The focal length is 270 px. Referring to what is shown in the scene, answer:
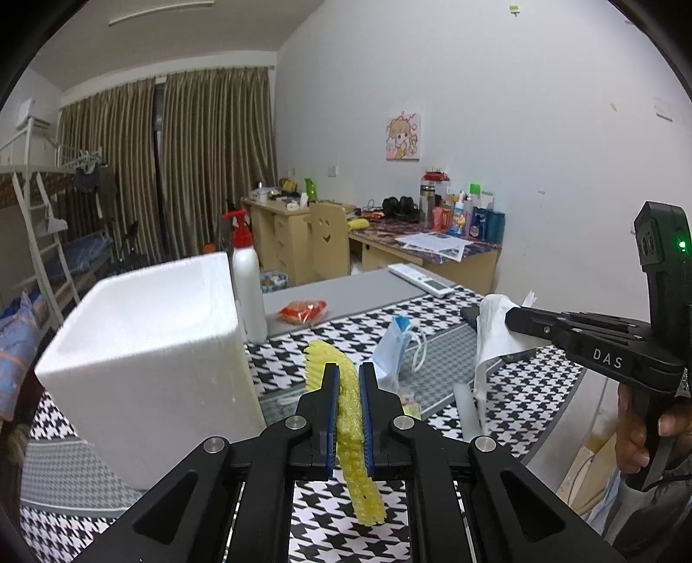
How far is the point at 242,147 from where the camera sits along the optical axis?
10.009 ft

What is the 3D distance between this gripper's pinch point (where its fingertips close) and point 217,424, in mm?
113

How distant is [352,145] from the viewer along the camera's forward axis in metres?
1.86

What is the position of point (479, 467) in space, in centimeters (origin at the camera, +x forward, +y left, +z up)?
(5.7, -3.7, -4.6)

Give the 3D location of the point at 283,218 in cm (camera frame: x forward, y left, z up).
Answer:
(188.7, 48.4, 62.0)

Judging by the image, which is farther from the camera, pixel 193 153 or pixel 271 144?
pixel 271 144

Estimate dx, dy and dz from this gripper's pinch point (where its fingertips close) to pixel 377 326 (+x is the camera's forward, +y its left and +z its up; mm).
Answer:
(323, -50, -8)

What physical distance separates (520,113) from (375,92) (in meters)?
1.09

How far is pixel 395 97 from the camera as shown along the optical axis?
1.33 metres

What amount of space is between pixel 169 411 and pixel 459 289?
23.77 inches

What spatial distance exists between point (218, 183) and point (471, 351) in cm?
375.8

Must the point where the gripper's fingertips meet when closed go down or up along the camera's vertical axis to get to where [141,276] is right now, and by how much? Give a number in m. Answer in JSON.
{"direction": "up", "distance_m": 0.062}

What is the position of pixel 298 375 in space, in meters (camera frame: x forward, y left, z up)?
(0.340, 0.066, -0.098)

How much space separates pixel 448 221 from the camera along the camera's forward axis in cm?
118.3

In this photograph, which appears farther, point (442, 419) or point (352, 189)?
point (352, 189)

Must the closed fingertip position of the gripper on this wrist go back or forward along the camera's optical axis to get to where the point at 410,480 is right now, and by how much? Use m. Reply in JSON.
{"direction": "back", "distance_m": 0.065}

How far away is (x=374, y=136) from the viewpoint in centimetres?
161.7

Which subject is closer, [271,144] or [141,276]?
[141,276]

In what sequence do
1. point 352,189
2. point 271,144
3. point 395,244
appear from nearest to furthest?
point 395,244 → point 352,189 → point 271,144

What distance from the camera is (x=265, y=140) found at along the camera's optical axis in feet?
10.34

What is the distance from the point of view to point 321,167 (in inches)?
92.68

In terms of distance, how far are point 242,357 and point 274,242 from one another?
251.6cm

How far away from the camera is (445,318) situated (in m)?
0.48

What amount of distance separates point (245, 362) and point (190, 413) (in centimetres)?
5.7

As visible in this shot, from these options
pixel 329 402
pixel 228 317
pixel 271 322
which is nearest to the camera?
pixel 329 402

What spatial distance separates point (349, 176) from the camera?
2.01 m

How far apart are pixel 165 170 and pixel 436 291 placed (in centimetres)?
372.0
